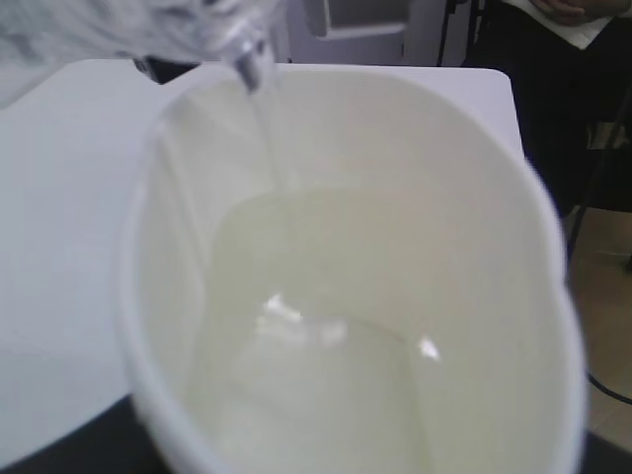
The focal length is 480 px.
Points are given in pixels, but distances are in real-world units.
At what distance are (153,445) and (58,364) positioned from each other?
28.9cm

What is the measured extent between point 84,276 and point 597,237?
150.5 centimetres

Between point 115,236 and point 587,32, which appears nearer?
point 115,236

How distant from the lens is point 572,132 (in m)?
1.233

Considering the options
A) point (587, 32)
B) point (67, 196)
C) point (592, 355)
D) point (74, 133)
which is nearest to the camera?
point (67, 196)

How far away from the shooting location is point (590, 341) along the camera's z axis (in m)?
1.215

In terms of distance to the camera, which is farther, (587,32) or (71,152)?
(587,32)

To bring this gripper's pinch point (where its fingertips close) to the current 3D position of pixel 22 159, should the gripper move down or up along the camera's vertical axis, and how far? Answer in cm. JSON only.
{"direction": "up", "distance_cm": 9.6}

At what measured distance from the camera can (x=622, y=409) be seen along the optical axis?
1075 mm

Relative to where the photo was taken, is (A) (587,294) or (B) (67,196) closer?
(B) (67,196)

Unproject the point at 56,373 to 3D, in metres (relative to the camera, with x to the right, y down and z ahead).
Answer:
(-0.162, 0.096, 0.307)

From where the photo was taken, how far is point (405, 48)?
1.845 meters

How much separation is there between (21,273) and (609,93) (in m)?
1.229

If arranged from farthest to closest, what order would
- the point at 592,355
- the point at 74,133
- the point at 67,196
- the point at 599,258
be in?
the point at 599,258 → the point at 592,355 → the point at 74,133 → the point at 67,196

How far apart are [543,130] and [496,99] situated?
78.3 centimetres

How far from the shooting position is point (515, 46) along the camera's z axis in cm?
115.6

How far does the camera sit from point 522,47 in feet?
3.737

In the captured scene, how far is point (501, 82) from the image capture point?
572 mm

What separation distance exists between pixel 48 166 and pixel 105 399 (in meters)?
0.300

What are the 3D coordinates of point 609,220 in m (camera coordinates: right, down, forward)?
(0.913, -0.001, 1.524)

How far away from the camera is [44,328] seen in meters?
0.336

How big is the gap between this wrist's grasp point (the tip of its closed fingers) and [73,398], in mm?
238

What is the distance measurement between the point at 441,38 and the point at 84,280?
1.254 metres

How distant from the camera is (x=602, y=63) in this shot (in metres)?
1.072

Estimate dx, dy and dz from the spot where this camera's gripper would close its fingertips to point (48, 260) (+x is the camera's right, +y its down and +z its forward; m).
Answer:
(-0.215, -0.001, 0.269)

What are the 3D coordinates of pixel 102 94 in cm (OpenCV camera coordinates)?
(-27.0, -16.0, 61.9)

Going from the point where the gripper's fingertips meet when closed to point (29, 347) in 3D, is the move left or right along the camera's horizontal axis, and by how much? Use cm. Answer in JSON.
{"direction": "left", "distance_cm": 19.2}
